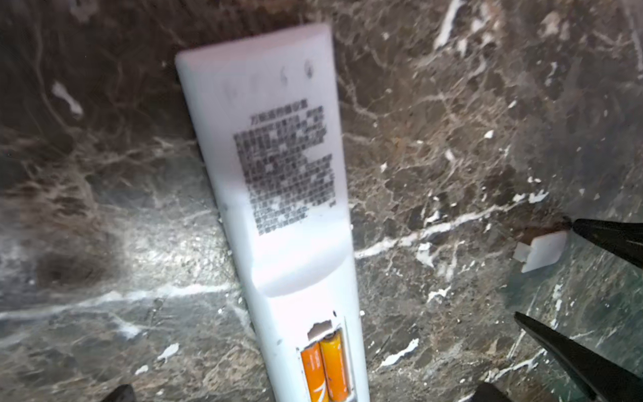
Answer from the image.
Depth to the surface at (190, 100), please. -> 98 millimeters
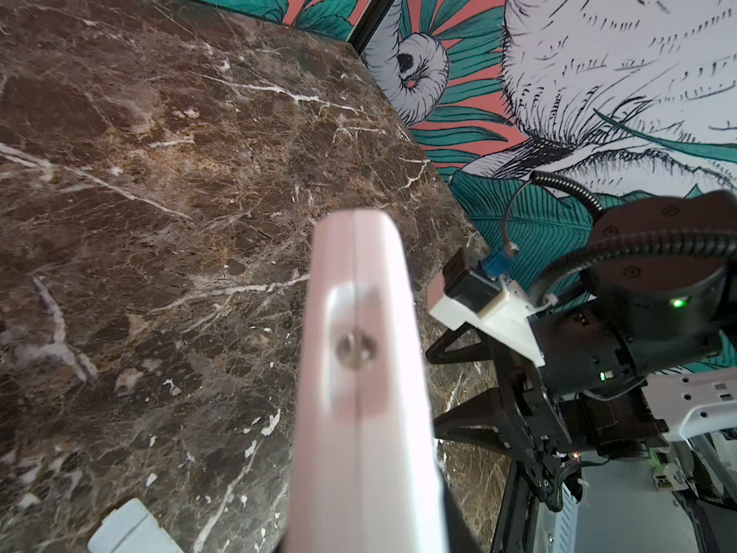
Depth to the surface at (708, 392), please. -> 334 millimeters
